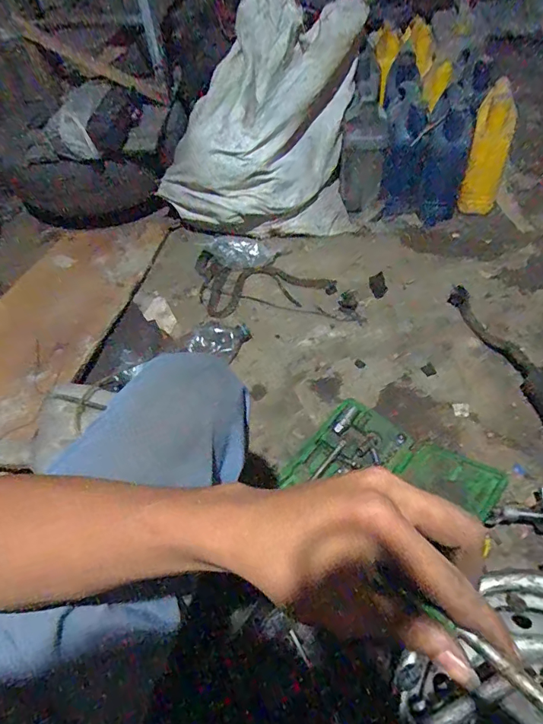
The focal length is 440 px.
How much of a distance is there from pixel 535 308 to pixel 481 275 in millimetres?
140

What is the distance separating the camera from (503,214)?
1.160m

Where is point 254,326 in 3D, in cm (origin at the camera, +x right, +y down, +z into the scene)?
(-4.0, -8.3, 102.8)

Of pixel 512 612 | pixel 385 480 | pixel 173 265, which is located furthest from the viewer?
pixel 173 265

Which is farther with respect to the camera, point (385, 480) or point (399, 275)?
point (399, 275)

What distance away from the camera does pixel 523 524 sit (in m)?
0.711

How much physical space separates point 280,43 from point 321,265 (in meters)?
0.538

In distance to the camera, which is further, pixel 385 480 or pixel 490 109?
pixel 490 109

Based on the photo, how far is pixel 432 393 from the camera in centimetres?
89.0

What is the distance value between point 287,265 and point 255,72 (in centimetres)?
44.1

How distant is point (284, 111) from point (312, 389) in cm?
65.8

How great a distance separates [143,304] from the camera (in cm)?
107.4

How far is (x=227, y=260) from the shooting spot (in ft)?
3.649

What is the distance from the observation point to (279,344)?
997 mm

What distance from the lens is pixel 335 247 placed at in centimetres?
117.1

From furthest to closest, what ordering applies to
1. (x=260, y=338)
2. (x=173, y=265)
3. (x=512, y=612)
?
(x=173, y=265) > (x=260, y=338) > (x=512, y=612)

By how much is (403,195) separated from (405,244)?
162 millimetres

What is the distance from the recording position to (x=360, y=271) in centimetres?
111.2

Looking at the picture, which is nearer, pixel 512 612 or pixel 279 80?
pixel 512 612

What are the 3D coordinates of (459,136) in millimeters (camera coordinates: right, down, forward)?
(479, -574, 1121)

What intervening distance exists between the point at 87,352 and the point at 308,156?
2.356 ft

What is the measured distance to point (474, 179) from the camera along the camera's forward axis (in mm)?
1150

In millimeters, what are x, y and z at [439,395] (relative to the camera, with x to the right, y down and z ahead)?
(337, 66, 884)
